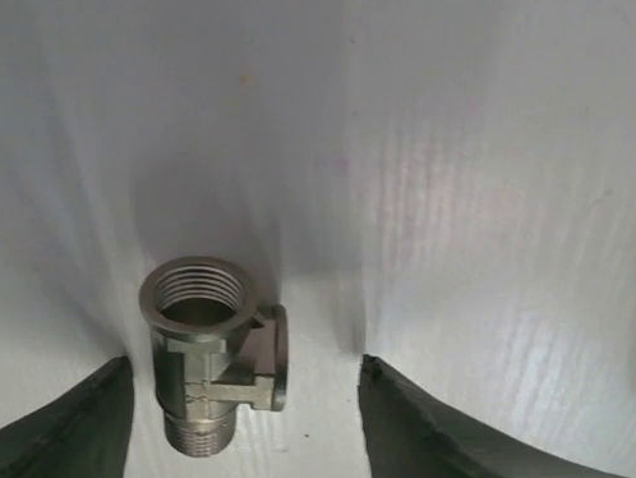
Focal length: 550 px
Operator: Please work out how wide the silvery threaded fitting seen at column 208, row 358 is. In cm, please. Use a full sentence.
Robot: A gripper closing on the silvery threaded fitting seen at column 208, row 358 needs an opening of about 3.1 centimeters.
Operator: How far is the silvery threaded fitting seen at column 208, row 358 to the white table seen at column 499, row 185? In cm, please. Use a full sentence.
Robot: Measured in 3D, the distance from the silvery threaded fitting seen at column 208, row 358 to the white table seen at column 499, row 185 is 7.5 centimeters.
